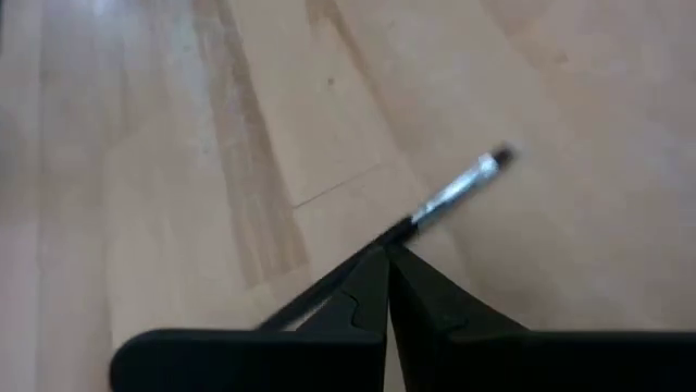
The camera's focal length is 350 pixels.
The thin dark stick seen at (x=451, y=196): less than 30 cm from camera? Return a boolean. True
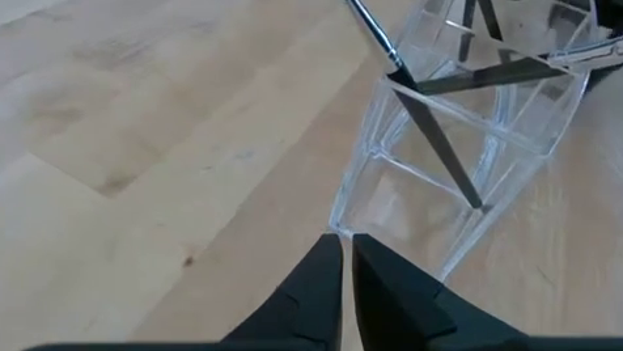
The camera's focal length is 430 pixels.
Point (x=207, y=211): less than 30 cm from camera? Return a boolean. True
